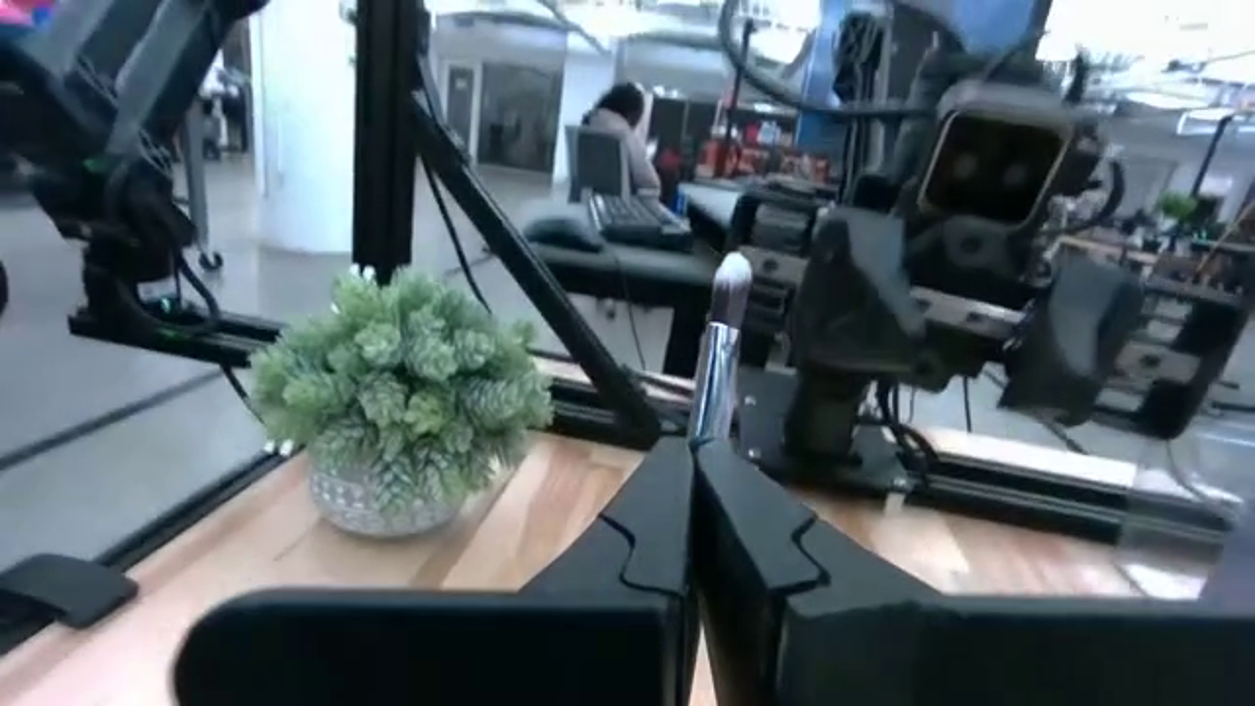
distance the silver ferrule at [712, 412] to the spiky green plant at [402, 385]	9.2 in.
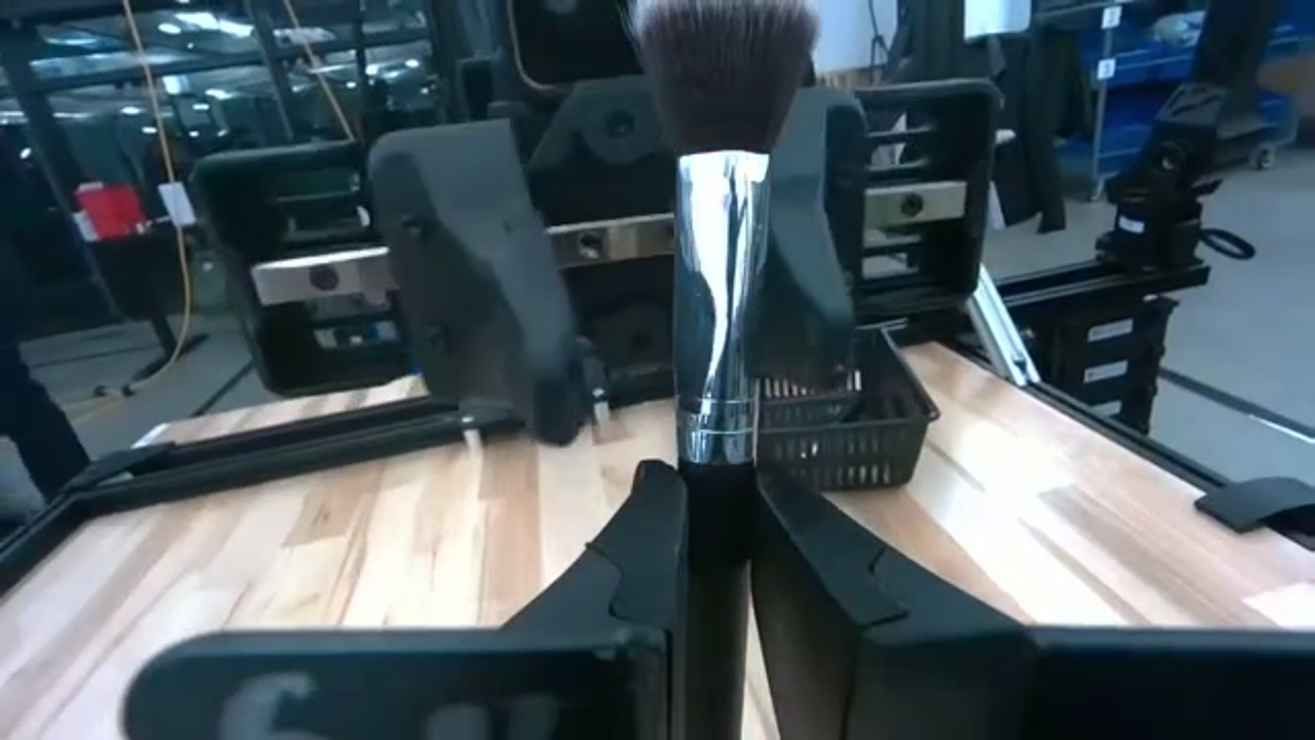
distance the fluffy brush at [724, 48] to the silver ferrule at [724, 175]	0.6 in.
